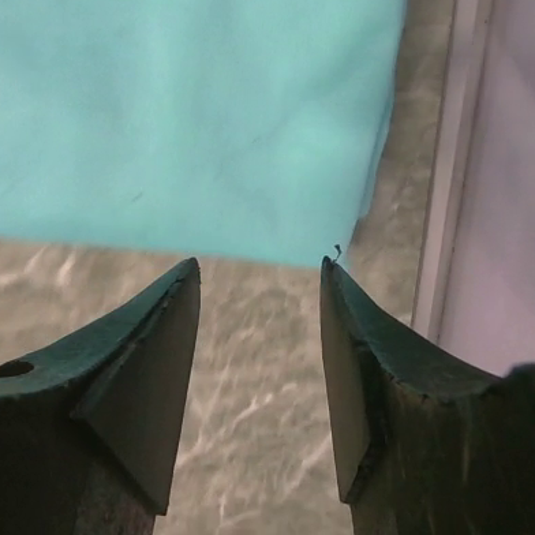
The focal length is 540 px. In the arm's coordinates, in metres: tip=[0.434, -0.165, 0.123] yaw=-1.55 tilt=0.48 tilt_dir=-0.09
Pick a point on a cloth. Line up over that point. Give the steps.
Cloth: at (122, 64)
Going straight down, the gripper lands at: (255, 176)
Offset right in the image ≈ -0.049 m
Offset up in the image ≈ 0.047 m
Image right, in the arm's axes = (cos(yaw), sin(yaw)) = (cos(-1.55), sin(-1.55)) = (0.021, -1.000)
Image up, in the arm's axes = (-sin(yaw), cos(yaw)) = (1.000, 0.021)
Move = offset right × image right + offset up × image up = -0.049 × (0.021, -1.000) + 0.047 × (1.000, 0.021) = (0.046, 0.050) m
Target = tip + move = (0.434, -0.165) + (0.046, 0.050) = (0.480, -0.115) m
Length of the move = √(0.046² + 0.050²) = 0.068 m
Already lined up (within 0.02 m)? 0.068 ≥ 0.02, so no
